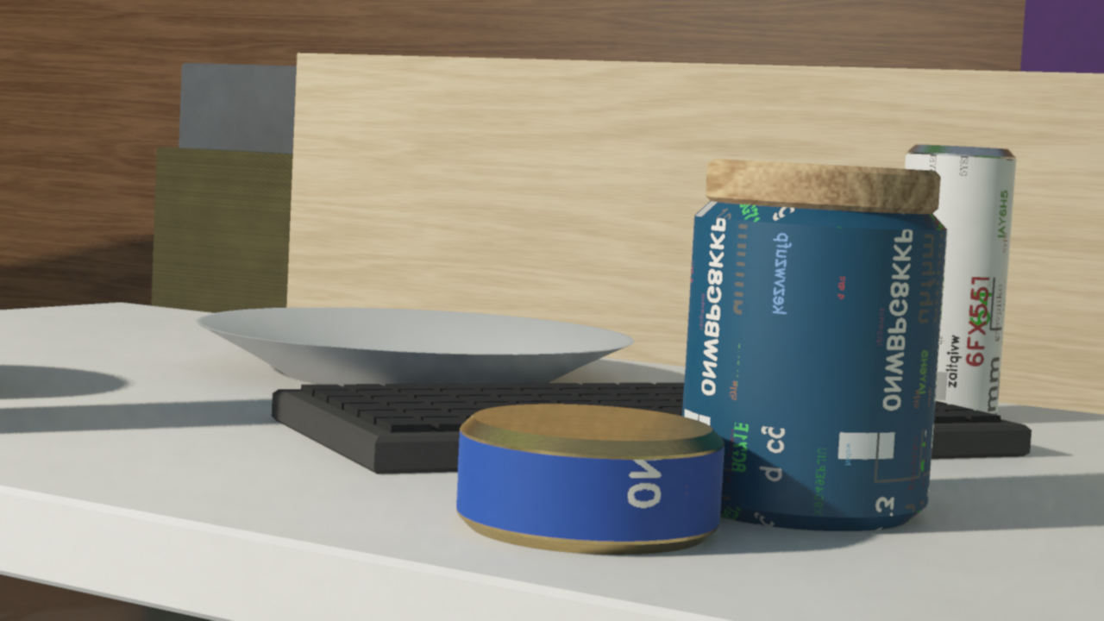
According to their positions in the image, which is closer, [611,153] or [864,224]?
[864,224]

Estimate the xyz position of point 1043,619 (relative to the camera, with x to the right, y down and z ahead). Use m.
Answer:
(0.135, 0.085, 0.510)

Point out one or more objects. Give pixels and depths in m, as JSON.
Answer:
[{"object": "jar", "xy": [818, 340], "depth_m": 0.606}]

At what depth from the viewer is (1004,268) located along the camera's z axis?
0.901 m

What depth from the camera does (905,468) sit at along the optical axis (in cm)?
62.1

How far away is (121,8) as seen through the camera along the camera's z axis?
358.1 centimetres

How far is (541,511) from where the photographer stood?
56.0cm

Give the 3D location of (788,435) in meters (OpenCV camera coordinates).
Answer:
(0.078, 0.041, 0.610)

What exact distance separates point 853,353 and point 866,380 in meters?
0.010

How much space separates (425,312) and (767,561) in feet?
1.767

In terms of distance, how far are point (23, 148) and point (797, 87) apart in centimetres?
270.0

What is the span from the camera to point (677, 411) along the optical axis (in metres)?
0.765

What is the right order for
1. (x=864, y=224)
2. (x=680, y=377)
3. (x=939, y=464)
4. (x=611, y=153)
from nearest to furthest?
(x=864, y=224)
(x=939, y=464)
(x=680, y=377)
(x=611, y=153)

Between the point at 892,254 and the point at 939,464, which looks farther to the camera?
the point at 939,464

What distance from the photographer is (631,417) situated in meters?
0.613

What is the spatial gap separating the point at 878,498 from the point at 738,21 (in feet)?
8.753

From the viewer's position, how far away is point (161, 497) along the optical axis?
615 mm

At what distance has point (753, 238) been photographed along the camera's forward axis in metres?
0.612
